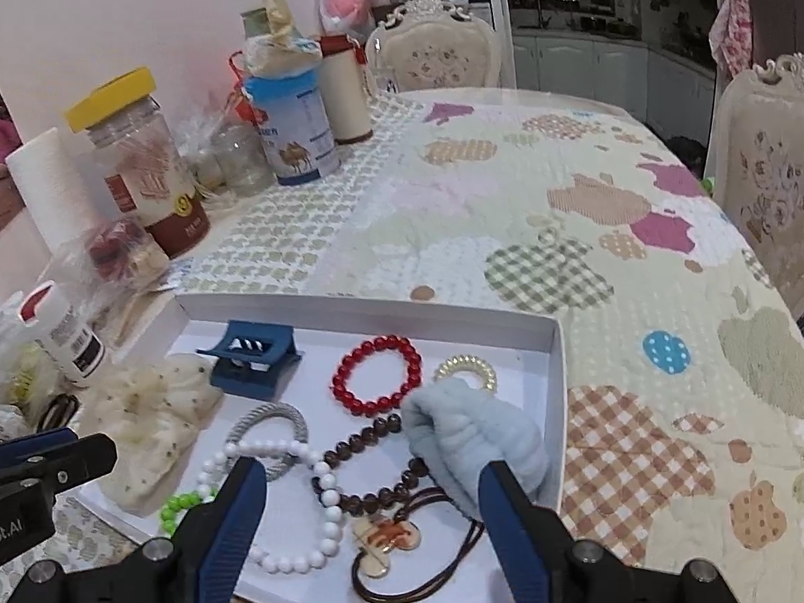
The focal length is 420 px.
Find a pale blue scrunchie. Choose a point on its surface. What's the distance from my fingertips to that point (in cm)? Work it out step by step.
Where the fingertips would meet: at (370, 473), depth ≈ 12.9 cm
Pale blue scrunchie: at (457, 426), depth ≈ 21.1 cm
Ahead = object depth - fingertip depth = 21.1 - 12.9 = 8.2 cm
Right of the fingertips ≈ 4.5 cm
Down from the fingertips ≈ -0.1 cm
Total distance = √(ahead² + right² + down²) = √(8.2² + 4.5² + (-0.1)²) = 9.4 cm
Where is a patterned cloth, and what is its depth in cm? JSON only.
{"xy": [702, 416], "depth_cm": 21.5}
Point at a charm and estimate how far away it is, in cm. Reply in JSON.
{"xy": [377, 534], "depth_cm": 21.3}
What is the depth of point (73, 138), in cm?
40.0
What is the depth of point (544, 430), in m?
0.241
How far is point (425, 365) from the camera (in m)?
0.293
